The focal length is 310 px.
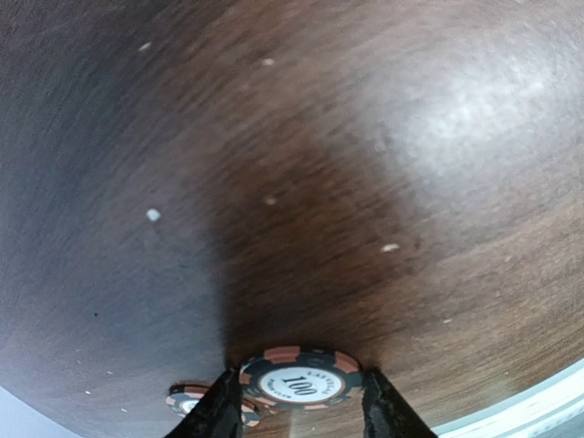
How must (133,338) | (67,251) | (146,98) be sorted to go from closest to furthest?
(146,98), (67,251), (133,338)

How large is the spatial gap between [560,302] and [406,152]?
8.0 centimetres

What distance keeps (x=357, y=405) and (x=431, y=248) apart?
0.08 meters

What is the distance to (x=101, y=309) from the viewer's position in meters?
0.08

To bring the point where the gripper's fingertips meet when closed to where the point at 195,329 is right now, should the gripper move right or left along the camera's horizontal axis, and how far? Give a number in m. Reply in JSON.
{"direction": "left", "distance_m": 0.030}

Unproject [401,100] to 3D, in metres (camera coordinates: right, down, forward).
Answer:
(0.016, -0.020, 0.044)

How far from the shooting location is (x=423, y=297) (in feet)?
0.23

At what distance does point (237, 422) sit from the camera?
0.09 metres

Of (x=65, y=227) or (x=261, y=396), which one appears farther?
(x=261, y=396)

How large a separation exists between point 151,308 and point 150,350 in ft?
0.08

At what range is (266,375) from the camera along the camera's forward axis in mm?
83

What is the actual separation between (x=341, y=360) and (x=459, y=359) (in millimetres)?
43

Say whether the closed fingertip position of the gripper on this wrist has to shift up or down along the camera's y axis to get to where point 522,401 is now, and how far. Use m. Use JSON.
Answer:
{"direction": "down", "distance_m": 0.043}

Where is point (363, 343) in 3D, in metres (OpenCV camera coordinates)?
(0.018, 0.032, 0.081)

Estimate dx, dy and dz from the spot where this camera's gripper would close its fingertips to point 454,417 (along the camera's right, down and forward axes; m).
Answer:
(0.079, 0.044, 0.031)

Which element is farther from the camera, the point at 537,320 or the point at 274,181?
the point at 537,320

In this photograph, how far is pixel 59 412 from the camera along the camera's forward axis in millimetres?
173

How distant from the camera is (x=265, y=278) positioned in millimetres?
67

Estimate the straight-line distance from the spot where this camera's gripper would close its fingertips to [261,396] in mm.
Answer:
14

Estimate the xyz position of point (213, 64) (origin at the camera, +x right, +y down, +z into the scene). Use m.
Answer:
(-0.014, -0.025, 0.042)

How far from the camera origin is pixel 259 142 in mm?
49

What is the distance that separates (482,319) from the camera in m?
0.08

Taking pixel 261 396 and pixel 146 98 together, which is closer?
pixel 146 98

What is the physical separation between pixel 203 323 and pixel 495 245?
0.248 ft

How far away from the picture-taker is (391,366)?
88 mm

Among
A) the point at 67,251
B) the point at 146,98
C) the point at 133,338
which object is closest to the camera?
the point at 146,98
